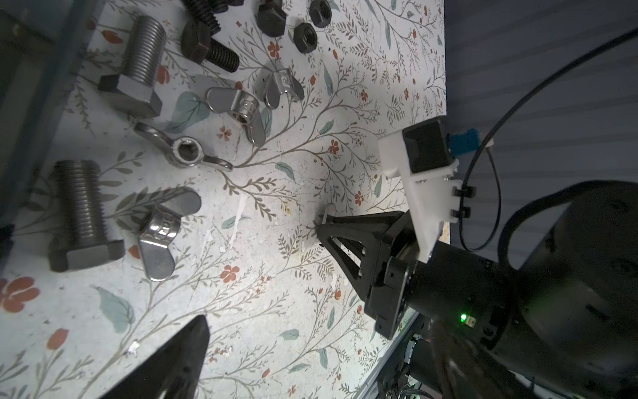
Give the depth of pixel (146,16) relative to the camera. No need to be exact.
~126 mm
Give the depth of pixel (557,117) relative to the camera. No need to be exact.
~433 mm
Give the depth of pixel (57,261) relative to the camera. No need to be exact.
~102 mm
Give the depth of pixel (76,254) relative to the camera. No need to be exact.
~104 mm
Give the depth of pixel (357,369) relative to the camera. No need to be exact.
~311 mm
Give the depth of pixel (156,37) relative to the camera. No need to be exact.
~129 mm
